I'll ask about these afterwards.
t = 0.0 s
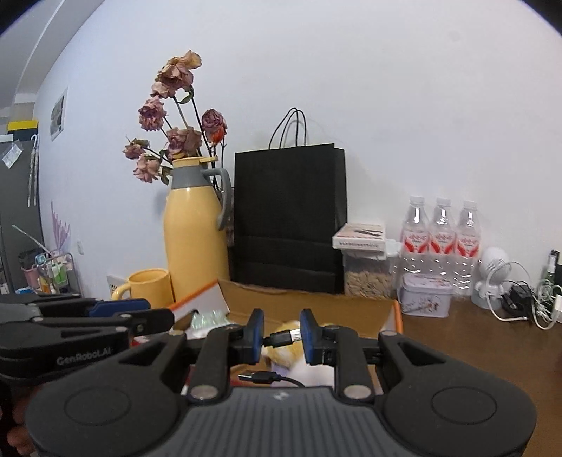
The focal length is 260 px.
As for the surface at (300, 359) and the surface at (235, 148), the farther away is the surface at (235, 148).
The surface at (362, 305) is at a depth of 403 millimeters.
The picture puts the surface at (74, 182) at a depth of 1213 millimeters.
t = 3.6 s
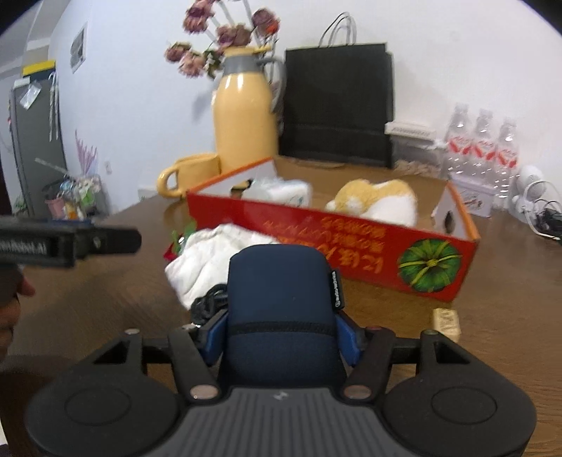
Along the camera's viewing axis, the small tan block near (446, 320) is 187 millimeters out.
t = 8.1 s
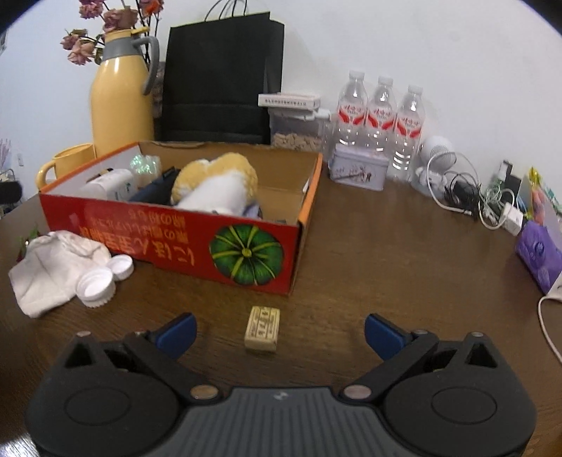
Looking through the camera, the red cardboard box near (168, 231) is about 203 millimeters away.
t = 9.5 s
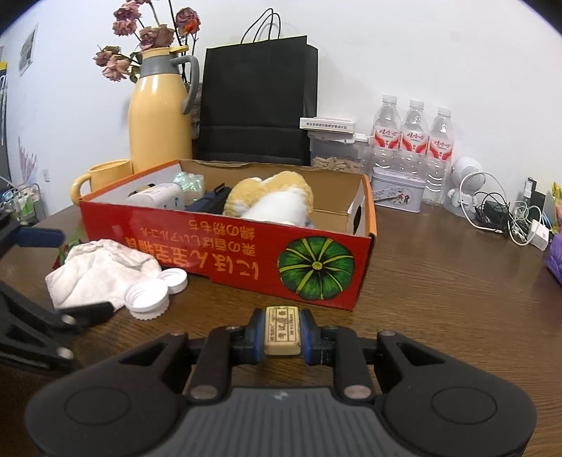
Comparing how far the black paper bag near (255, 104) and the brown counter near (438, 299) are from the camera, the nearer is the brown counter.
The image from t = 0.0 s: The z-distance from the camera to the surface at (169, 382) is 65 millimeters.
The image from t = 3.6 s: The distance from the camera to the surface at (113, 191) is 1454 millimeters.
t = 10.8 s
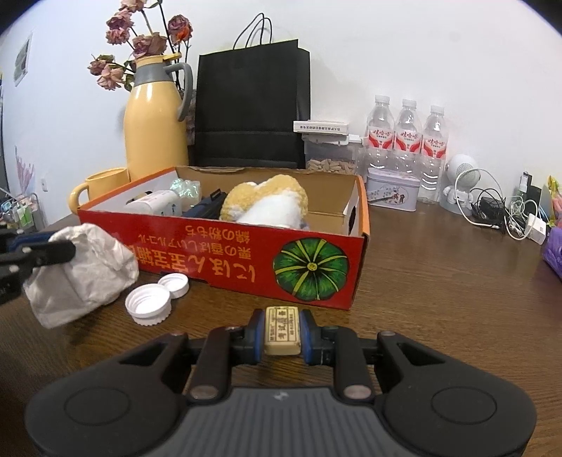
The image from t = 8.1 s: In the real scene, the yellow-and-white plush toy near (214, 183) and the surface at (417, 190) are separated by 462 millimeters, point to point.
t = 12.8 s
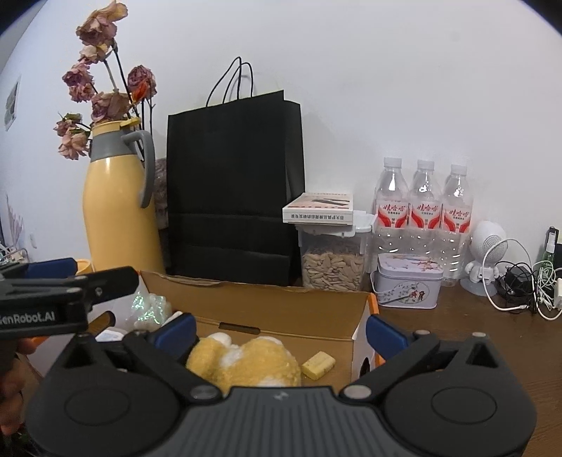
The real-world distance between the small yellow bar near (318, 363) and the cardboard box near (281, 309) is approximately 84 millimeters.
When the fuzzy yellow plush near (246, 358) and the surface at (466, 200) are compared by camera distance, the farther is the surface at (466, 200).
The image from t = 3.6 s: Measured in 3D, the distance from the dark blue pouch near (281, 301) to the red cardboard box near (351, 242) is 152 millimeters.
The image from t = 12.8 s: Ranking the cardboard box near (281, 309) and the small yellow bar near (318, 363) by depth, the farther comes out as the cardboard box.
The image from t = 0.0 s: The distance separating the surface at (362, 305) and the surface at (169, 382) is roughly 378 millimeters.
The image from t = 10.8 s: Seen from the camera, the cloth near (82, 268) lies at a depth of 170 millimeters.
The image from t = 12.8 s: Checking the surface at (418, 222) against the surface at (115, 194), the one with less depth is the surface at (115, 194).
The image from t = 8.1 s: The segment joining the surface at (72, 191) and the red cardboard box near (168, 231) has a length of 221 millimeters.
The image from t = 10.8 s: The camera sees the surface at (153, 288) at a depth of 217 millimeters.
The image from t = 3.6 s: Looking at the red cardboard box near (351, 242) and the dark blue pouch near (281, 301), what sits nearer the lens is the dark blue pouch.
